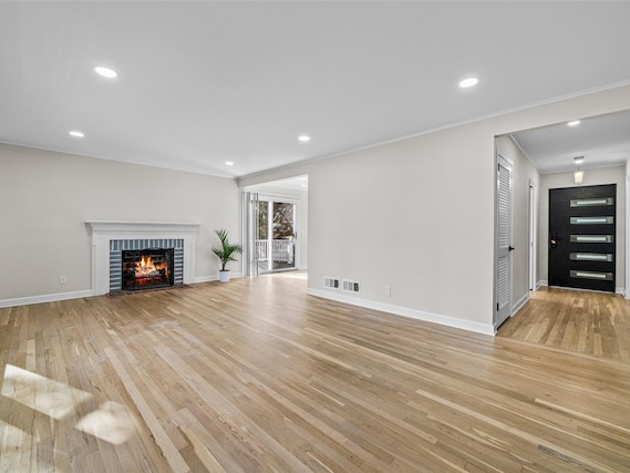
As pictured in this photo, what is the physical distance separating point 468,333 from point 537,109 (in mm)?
2531

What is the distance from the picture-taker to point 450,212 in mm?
3694

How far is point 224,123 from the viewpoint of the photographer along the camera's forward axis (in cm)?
366

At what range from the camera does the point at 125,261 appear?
5.74m

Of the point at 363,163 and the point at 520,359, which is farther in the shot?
the point at 363,163

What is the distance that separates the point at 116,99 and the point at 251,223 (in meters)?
4.70

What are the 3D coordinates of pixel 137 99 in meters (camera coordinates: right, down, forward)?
(-1.81, -1.40, 2.99)

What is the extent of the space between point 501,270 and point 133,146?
578 cm

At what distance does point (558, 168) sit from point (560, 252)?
1.73 meters

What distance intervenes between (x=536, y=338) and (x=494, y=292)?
652mm

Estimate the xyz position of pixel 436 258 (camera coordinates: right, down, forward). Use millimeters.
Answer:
(1591, 288, 3803)

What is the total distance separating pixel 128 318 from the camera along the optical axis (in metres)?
3.96

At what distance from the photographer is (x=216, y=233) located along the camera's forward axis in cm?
704

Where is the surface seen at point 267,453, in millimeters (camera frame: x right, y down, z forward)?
(-254, 1163, 1568)

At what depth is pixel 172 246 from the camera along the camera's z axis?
627 centimetres

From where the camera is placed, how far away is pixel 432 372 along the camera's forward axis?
97.0 inches

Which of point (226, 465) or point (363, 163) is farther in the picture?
point (363, 163)

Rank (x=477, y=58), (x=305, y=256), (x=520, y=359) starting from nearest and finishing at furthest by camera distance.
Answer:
1. (x=477, y=58)
2. (x=520, y=359)
3. (x=305, y=256)

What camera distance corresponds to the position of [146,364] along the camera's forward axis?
259cm

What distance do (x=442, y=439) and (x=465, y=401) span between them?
1.60ft

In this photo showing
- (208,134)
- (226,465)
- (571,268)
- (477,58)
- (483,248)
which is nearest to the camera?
(226,465)

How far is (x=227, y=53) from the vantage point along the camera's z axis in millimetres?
2227

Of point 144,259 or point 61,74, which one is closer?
point 61,74
